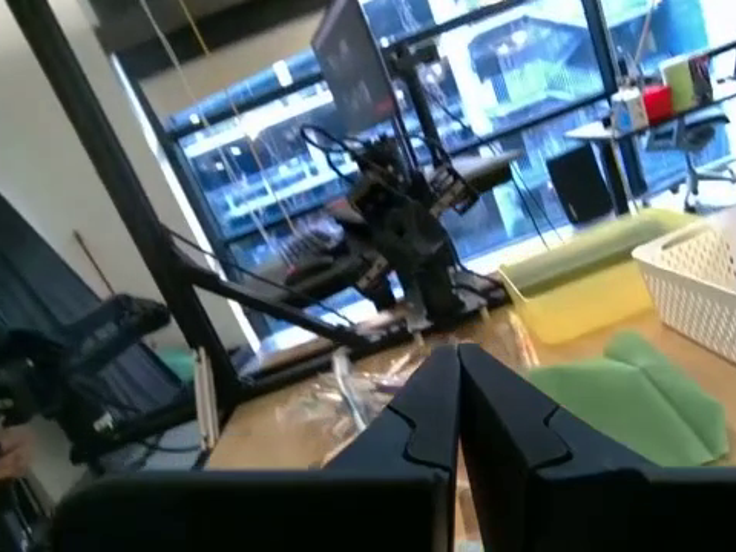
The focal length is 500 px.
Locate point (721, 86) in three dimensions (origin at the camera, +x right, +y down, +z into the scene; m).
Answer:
(1.663, -0.895, 2.183)

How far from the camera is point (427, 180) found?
604mm

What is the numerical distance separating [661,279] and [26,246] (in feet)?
10.88

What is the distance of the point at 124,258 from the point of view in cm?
360.0

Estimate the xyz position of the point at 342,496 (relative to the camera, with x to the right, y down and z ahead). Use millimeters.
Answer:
(-2, 15, 35)

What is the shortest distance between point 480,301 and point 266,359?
1.296 feet

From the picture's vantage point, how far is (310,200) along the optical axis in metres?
3.80

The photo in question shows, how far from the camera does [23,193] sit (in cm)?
341.5

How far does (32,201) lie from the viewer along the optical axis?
343.8cm

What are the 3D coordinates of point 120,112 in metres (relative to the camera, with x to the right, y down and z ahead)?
(-1.690, -1.122, 3.581)

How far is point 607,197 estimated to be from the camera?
3.08 meters

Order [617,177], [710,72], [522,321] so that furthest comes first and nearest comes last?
[617,177] → [710,72] → [522,321]

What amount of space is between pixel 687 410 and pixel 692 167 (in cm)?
339.9

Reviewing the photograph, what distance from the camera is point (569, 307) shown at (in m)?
0.56

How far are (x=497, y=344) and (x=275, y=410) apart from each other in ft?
1.06

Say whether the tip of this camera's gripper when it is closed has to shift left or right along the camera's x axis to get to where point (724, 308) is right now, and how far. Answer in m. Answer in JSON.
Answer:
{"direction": "right", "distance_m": 0.276}

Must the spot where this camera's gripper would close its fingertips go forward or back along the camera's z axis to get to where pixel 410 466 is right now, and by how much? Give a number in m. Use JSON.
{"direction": "back", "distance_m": 0.050}

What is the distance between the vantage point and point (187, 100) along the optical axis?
12.174 feet

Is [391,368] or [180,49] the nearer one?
[391,368]

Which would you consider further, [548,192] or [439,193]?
[548,192]

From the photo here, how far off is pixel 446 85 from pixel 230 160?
1668 millimetres

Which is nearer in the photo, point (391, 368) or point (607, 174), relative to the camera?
point (391, 368)

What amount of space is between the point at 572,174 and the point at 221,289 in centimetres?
289.5

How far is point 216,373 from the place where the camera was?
2.571 ft

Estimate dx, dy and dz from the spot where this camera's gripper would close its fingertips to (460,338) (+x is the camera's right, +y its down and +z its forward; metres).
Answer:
(0.110, 0.068, 0.585)

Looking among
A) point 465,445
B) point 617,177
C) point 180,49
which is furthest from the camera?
point 180,49

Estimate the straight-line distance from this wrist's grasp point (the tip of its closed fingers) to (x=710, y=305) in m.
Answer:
0.41
